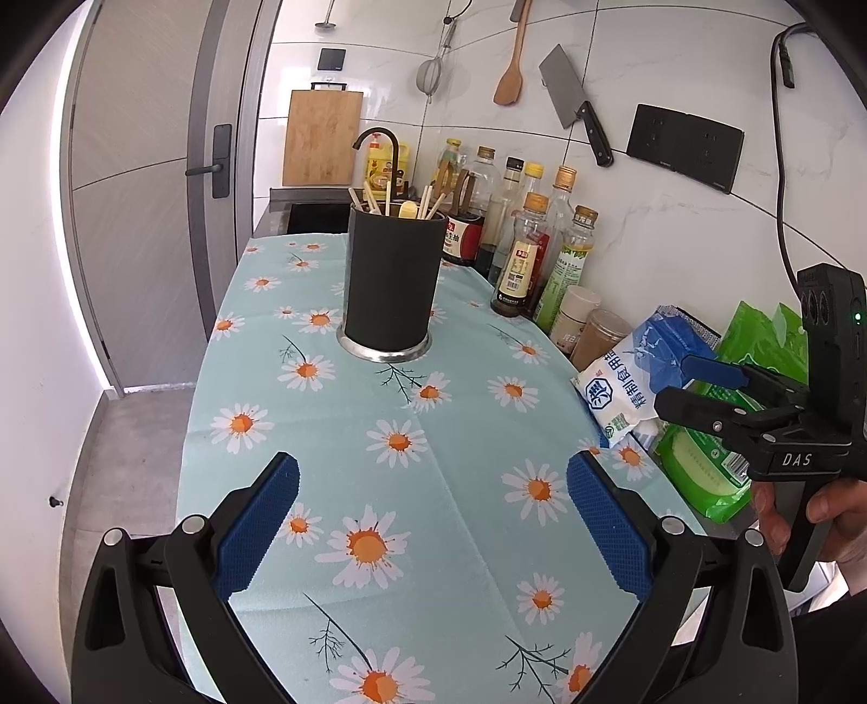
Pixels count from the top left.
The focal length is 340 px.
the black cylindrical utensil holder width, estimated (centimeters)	10.0
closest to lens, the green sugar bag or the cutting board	green sugar bag
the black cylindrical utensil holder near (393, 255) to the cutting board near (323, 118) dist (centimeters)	98.0
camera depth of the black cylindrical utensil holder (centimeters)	31.6
